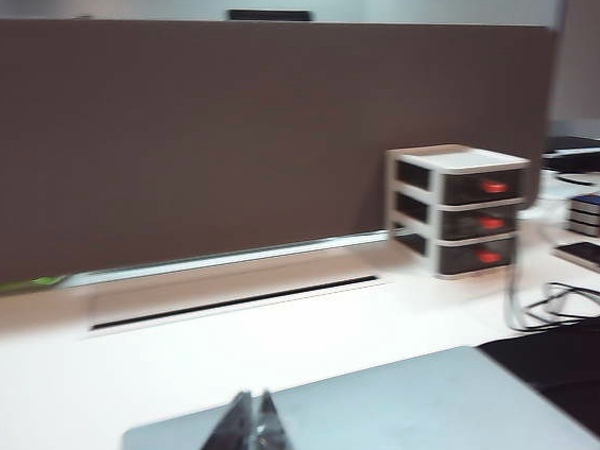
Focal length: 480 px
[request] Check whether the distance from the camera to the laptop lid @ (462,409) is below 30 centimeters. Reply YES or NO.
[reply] NO.
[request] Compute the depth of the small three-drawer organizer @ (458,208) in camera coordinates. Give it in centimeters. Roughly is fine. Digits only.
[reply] 63
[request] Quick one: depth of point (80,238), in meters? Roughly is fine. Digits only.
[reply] 0.64
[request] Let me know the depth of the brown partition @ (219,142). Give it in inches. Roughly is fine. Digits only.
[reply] 26
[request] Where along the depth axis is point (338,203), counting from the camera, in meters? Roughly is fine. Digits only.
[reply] 0.76
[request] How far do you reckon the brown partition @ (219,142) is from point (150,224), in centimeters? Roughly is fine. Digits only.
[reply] 15
